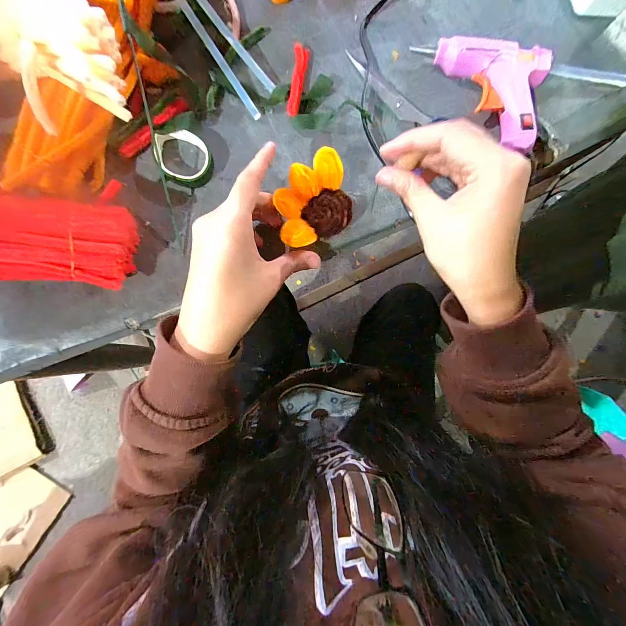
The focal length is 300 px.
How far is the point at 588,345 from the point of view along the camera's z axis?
3.534 feet

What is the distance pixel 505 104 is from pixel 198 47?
0.927ft

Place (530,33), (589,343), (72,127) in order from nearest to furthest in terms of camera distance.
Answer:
1. (72,127)
2. (530,33)
3. (589,343)

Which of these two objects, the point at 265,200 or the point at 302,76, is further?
the point at 302,76

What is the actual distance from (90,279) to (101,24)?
17.8cm

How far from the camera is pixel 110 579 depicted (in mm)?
196

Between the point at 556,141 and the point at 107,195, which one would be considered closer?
the point at 107,195

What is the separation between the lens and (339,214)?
25.6 centimetres

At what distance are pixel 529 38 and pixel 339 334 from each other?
0.824 metres

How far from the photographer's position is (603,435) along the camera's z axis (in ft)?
2.074

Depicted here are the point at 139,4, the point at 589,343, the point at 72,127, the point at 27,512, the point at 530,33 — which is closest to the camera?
the point at 72,127

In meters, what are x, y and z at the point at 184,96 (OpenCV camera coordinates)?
(-0.117, -0.196, 0.270)

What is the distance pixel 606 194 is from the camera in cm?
36.3

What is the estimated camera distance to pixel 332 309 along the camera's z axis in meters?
1.021

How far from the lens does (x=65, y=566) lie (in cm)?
21.7

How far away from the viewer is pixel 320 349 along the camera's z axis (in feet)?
3.326

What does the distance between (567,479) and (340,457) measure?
182mm

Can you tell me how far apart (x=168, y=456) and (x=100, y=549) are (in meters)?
0.085

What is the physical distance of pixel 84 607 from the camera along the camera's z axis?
0.182 m

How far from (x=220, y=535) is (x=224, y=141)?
1.078 feet

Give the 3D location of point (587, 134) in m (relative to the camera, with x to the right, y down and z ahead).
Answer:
(0.254, -0.165, 0.277)

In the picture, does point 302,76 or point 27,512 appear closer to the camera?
point 302,76

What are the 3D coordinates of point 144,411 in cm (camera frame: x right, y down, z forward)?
(-12.0, 7.0, 21.3)
